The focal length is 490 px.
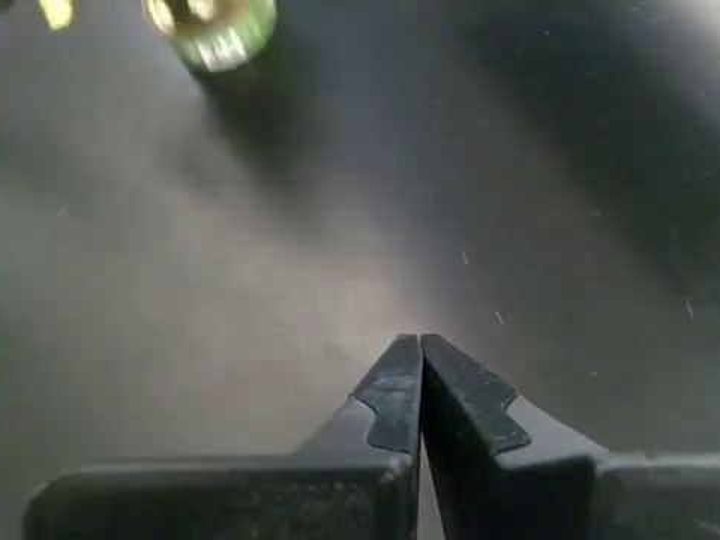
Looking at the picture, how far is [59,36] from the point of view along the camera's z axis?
402 mm

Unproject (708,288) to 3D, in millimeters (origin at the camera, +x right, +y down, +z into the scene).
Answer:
(188, 10, 253)

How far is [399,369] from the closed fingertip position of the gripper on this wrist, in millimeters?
26

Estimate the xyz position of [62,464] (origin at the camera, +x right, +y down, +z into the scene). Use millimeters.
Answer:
(-175, 114, 291)

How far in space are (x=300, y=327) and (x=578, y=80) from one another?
9.18 inches

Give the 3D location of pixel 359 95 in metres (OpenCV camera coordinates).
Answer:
(0.000, -0.118, 0.330)

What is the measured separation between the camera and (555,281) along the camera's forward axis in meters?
0.27

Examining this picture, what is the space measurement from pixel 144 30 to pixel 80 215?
0.16m

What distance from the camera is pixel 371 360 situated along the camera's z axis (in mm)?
275

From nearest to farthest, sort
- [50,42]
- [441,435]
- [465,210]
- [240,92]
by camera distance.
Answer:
[441,435] → [465,210] → [240,92] → [50,42]

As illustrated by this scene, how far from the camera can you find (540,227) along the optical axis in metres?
0.28

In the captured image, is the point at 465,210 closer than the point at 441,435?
No

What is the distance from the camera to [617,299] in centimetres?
26.0

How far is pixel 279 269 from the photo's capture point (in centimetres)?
30.2

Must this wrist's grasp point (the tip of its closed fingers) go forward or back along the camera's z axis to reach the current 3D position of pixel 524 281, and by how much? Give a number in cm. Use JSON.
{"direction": "forward", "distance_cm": 16.4}

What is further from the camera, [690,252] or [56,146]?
[56,146]

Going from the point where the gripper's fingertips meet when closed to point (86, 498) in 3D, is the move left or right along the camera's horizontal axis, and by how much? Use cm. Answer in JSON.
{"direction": "left", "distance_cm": 3.5}

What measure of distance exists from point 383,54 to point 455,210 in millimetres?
129

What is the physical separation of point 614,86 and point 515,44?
70 mm

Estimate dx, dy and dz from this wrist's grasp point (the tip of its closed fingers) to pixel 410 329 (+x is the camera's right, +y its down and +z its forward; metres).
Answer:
(0.014, 0.015, 0.168)

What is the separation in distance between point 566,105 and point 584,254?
0.10 metres

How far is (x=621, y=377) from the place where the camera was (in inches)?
9.77

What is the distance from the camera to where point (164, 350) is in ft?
0.98

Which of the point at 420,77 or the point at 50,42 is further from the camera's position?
the point at 50,42

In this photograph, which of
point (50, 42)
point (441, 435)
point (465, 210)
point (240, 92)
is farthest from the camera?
point (50, 42)

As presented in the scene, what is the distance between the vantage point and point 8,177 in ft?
1.20
